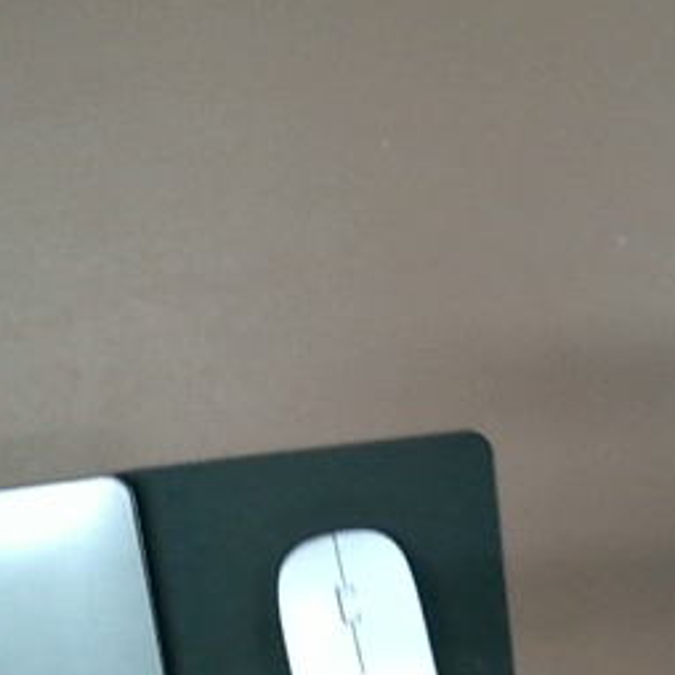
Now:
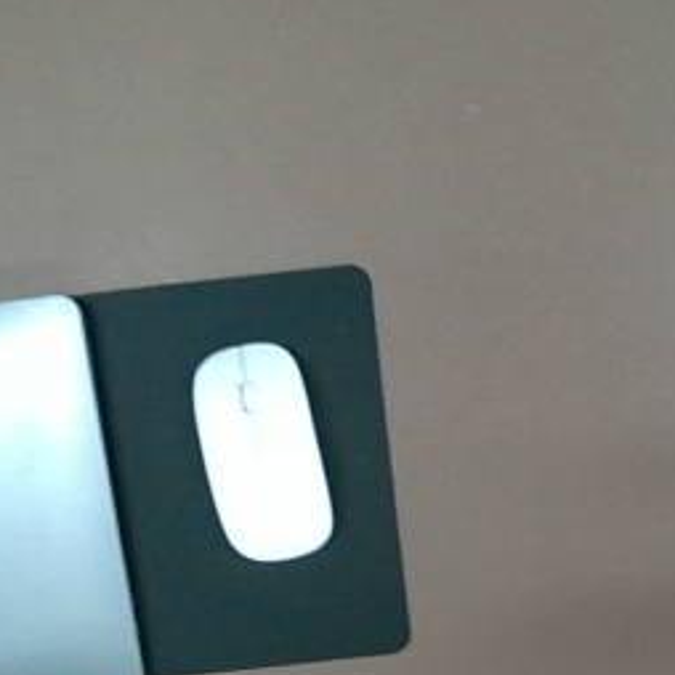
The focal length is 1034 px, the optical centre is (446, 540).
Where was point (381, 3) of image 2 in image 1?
[512, 111]
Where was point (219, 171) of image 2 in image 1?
[307, 317]
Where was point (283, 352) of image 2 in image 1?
[386, 541]
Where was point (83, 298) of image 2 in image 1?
[135, 476]
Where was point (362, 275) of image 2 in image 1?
[482, 443]
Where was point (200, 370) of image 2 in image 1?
[285, 565]
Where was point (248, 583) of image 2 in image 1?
out of view
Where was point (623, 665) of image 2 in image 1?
out of view
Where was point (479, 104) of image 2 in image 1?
[630, 236]
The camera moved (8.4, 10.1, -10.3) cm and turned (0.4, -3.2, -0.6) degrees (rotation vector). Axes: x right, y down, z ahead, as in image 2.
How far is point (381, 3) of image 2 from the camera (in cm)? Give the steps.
Match in image 1: (512, 111)
Lens distortion: small
Without the rotation = (512, 111) rotated by (-0.4, 3.2, 0.6) degrees = (574, 118)
Parallax in x = 574 − 381 = 193 px
Pixels from centre = 574 − 446 = 128 px
Depth = (focal length × move right − pixels from centre × move ahead) ÷ parallax = (1034 × 8.4 − 128 × (-10.3)) ÷ 193 = (8685.6 − (-1318.4)) ÷ 193 = 10004 ÷ 193 = 51.8 cm
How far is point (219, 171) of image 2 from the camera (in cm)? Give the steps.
Match in image 1: (307, 317)
Lens distortion: small
Without the rotation = (307, 317) rotated by (-0.4, 3.2, 0.6) degrees = (368, 325)
Parallax in y = 325 − 171 = 154 px
Pixels from centre = 325 − 540 = -215 px
Depth = (focal length × move down − pixels from centre × move ahead) ÷ parallax = (1034 × 10.1 − (-215) × (-10.3)) ÷ 154 = (10443.4 − 2214.5) ÷ 154 = 8228.9 ÷ 154 = 53.4 cm
